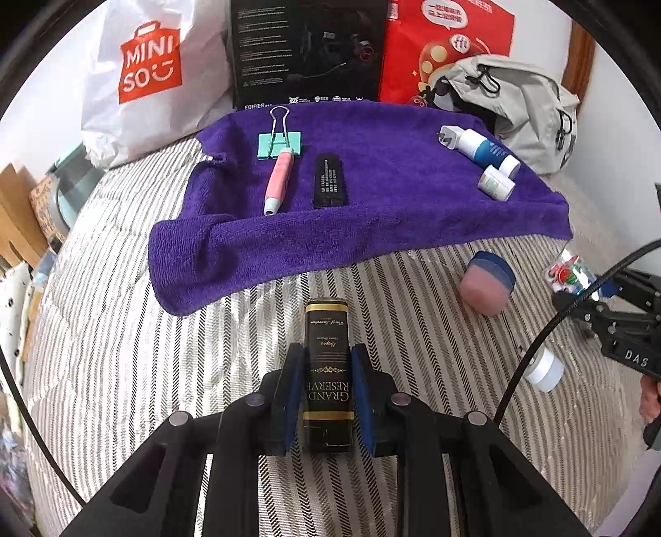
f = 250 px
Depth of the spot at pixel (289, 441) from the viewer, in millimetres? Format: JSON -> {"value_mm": 69}
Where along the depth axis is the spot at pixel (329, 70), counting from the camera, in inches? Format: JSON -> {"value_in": 10.2}
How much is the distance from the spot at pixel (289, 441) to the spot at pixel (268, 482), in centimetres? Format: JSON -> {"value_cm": 5.0}
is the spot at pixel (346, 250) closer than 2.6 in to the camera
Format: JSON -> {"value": false}
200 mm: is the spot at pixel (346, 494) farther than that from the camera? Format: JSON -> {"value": false}
